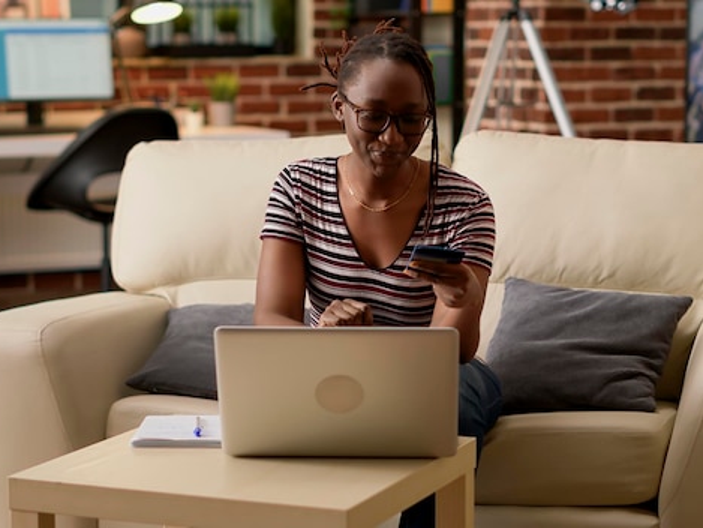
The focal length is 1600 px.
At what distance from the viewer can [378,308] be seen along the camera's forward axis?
8.64ft

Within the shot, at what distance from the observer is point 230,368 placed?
2.09 metres

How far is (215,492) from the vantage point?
78.9 inches

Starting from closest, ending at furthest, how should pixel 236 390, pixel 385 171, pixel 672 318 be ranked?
1. pixel 236 390
2. pixel 385 171
3. pixel 672 318

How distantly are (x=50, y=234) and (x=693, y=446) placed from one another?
422 cm

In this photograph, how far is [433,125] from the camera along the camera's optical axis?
2.64m

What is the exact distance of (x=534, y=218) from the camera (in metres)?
3.24

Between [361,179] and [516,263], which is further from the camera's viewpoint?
[516,263]

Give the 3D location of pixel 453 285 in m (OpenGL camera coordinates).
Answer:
(0.15, -0.03, -2.33)

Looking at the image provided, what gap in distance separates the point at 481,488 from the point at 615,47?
9.91 ft

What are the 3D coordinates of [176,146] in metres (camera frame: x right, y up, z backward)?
(-0.39, 0.26, -3.54)

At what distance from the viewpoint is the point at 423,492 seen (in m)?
2.10

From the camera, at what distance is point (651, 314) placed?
3.04m

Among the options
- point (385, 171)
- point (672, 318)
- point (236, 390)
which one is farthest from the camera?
point (672, 318)

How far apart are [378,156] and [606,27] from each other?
3.19 metres

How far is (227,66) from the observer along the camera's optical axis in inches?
267

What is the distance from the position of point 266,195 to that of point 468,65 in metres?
2.42

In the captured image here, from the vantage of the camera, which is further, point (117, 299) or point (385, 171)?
point (117, 299)

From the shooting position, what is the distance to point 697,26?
18.2ft

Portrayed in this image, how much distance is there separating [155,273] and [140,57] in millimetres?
3394

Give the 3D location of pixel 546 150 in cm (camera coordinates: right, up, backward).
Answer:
(40, 23, -331)

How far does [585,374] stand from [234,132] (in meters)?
2.94

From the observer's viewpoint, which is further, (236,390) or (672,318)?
(672,318)
